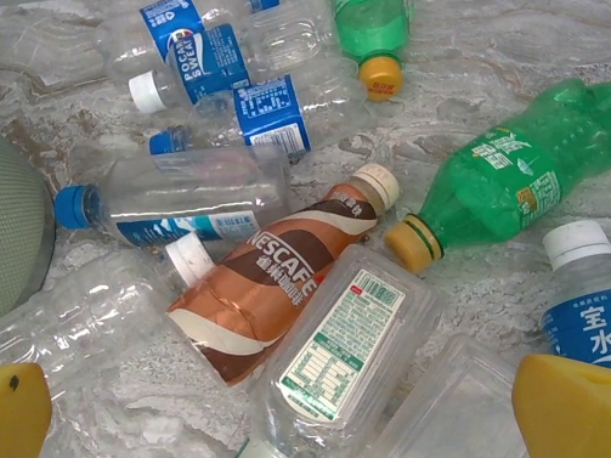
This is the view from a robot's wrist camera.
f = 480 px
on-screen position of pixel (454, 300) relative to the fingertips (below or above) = Above.
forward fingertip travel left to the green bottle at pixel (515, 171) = 0.174 meters.
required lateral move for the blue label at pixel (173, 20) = Left.
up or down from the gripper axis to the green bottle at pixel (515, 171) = Down.
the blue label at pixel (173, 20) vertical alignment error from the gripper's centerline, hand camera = Up 0.044 meters.
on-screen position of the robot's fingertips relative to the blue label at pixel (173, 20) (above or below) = Below.
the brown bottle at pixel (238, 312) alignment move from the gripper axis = Left 0.020 meters, down 0.086 meters.
